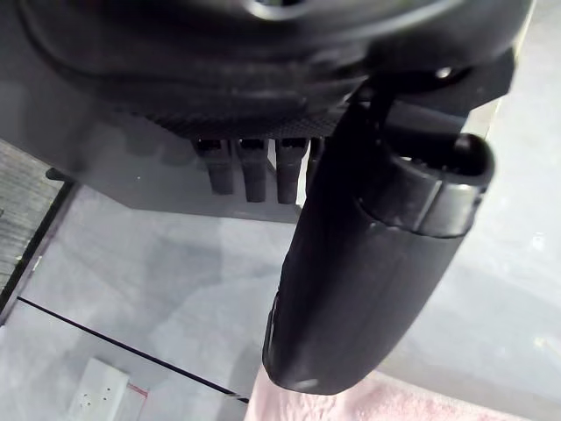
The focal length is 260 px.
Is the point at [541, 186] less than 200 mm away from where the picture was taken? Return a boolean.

False

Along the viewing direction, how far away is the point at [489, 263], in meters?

About 0.292 m.

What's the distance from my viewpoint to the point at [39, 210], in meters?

Somewhere near 0.614 m.

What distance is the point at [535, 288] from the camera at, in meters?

Looks like 0.270 m.

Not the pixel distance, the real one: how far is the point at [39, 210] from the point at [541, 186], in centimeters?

My estimate is 92.7 cm.

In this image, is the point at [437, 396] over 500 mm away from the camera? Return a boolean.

False

